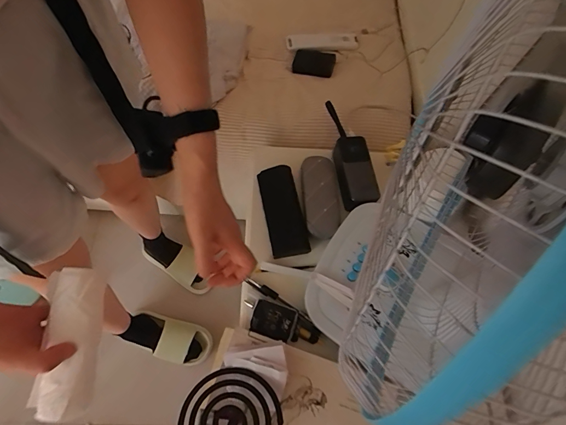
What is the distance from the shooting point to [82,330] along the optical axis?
0.328m

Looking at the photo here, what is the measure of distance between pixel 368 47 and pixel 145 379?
1006 millimetres

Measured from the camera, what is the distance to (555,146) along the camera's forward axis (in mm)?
256

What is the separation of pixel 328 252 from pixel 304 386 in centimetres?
20.6

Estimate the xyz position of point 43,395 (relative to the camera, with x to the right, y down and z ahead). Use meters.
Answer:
(-0.217, 0.166, 0.319)

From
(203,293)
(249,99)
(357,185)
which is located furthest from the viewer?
(203,293)

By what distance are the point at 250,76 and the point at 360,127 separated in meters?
0.279

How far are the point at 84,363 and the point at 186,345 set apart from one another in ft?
2.158

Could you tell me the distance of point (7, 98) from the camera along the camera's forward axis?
31.1cm

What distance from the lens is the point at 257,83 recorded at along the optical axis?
0.795 metres

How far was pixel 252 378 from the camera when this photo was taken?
45.2 cm

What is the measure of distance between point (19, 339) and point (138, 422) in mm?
724

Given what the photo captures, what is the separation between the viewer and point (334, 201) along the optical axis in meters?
0.613

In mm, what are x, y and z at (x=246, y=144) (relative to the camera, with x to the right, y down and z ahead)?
(-75, -136, 710)

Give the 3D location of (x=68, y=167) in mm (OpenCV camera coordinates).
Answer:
(-266, -55, 437)

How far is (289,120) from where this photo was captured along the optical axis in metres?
0.751

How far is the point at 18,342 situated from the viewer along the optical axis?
0.309 meters

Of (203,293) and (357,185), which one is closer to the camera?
(357,185)

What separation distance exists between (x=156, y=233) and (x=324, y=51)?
2.093 feet

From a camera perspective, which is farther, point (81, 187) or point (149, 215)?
point (149, 215)

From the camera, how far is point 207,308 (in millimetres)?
1083

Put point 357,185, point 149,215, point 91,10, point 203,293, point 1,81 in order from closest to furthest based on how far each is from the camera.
point 1,81 < point 91,10 < point 357,185 < point 149,215 < point 203,293

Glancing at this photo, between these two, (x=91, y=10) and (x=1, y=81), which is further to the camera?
(x=91, y=10)
